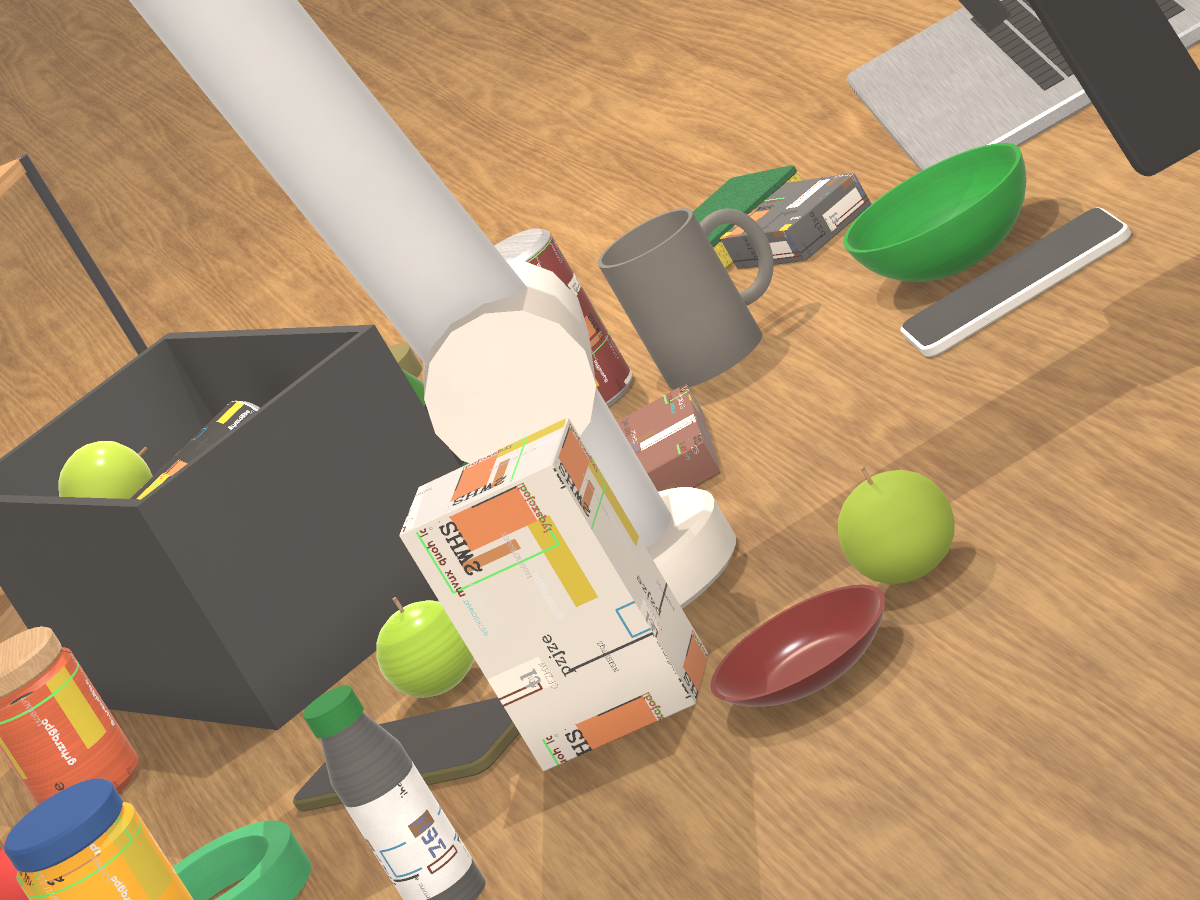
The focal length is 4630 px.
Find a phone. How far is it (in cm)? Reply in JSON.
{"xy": [1015, 281], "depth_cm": 287.9}
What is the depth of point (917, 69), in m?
3.39
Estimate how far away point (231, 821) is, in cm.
278.4
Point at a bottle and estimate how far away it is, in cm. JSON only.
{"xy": [391, 802], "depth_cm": 245.5}
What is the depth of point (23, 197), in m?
4.73
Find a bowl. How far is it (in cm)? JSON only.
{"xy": [800, 648], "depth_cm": 254.1}
